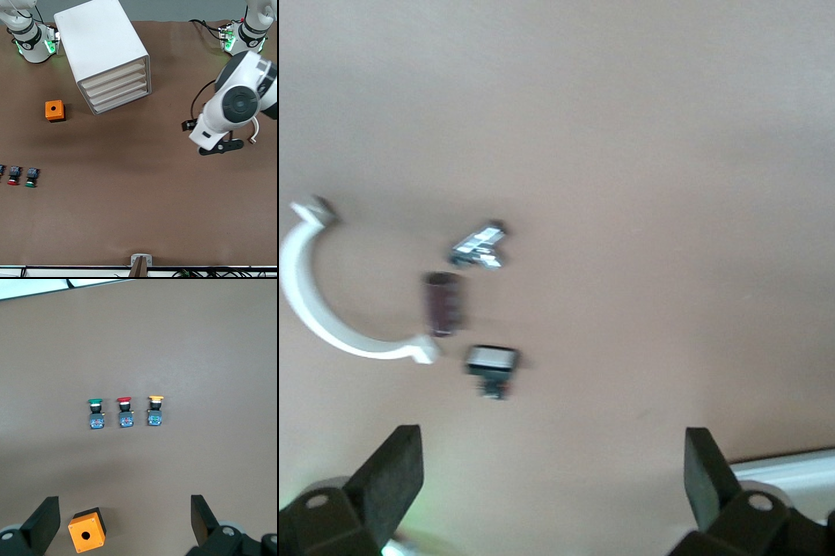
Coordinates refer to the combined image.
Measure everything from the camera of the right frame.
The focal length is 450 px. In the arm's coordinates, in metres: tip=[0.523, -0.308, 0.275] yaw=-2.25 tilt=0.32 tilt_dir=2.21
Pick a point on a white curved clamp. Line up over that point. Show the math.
White curved clamp: pixel (322, 306)
Going straight down, the gripper lands at: (595, 233)
Offset right in the picture ~ -0.295 m
Offset up in the picture ~ -0.085 m
Picture right, in the arm's axes = (cos(yaw), sin(yaw)) = (cos(-2.25), sin(-2.25)) = (-0.628, -0.778)
Picture up, in the arm's axes = (-sin(yaw), cos(yaw)) = (0.778, -0.628)
Move = offset right * picture right + offset up * picture up = -0.295 * (-0.628, -0.778) + (-0.085) * (0.778, -0.628) = (0.119, 0.283) m
New position = tip + move = (0.523, -0.308) + (0.119, 0.283) = (0.642, -0.025) m
Length of the move = sqrt(0.119**2 + 0.283**2) = 0.307 m
Lined up to begin with (within 0.02 m)? 0.307 >= 0.02, so no
